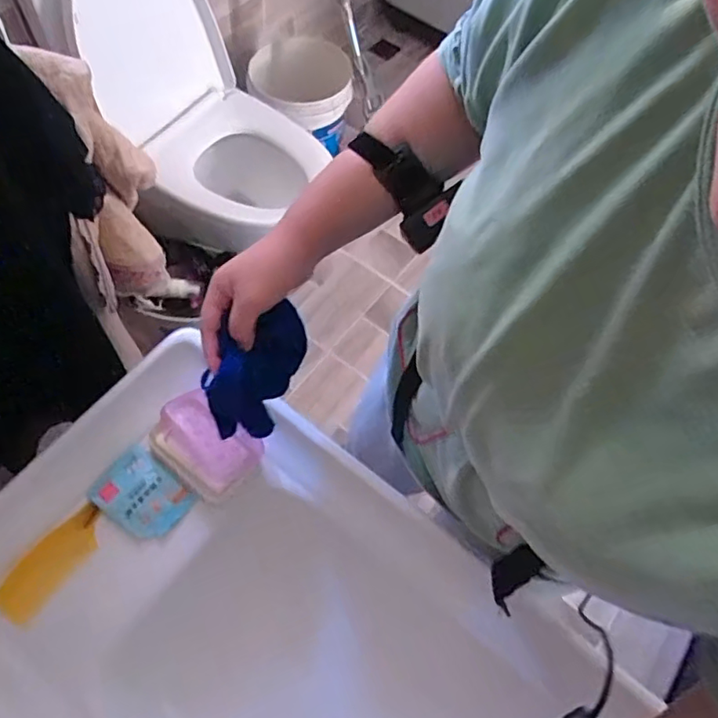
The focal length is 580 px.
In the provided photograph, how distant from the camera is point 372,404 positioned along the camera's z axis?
858 millimetres

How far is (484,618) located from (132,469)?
0.436 meters

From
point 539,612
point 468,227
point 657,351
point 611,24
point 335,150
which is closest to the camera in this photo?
point 611,24

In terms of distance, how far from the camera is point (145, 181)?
2.428 feet

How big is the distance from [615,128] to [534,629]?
557 millimetres

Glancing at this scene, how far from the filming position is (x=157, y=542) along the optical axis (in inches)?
24.69

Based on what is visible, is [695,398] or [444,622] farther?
[444,622]

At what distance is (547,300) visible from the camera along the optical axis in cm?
29.4

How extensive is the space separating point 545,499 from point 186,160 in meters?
1.346

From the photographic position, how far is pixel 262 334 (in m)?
0.528

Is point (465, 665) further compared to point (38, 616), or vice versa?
point (465, 665)

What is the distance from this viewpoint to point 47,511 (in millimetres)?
617

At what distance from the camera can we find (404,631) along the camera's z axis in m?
0.696

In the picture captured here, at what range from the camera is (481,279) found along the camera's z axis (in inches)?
12.78

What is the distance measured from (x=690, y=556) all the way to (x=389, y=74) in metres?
2.454

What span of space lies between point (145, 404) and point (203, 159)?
981 millimetres

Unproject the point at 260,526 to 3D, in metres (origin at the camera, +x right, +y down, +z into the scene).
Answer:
(-0.113, 0.189, 0.660)

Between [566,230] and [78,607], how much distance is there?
57.8 centimetres

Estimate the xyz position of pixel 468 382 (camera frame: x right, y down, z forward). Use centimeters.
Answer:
(6.2, 1.3, 34.0)

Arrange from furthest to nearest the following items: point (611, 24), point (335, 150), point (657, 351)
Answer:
point (335, 150), point (657, 351), point (611, 24)

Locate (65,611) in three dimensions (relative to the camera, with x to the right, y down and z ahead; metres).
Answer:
(-0.296, 0.254, 0.575)

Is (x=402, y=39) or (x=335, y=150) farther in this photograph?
(x=402, y=39)

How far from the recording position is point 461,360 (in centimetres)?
34.3
